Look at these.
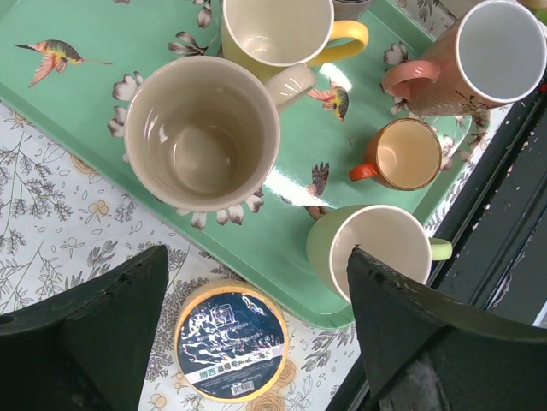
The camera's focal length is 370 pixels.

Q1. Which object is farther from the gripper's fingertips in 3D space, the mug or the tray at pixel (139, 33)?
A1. tray

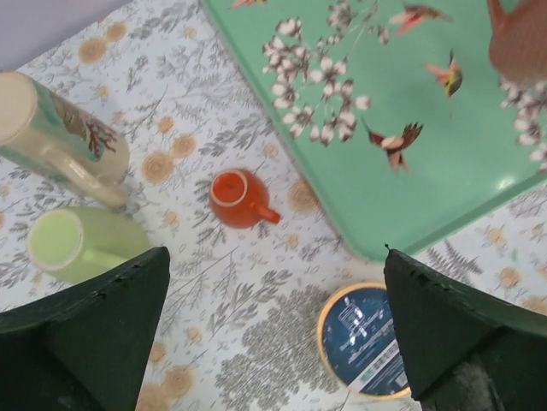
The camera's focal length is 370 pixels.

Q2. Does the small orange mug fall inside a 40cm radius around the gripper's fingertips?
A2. Yes.

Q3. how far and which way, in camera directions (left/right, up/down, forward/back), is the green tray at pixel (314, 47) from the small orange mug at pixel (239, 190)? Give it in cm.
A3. 8.2 to the right, 17.8 up and 8.0 forward

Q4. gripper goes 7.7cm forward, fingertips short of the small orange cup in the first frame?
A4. Yes.

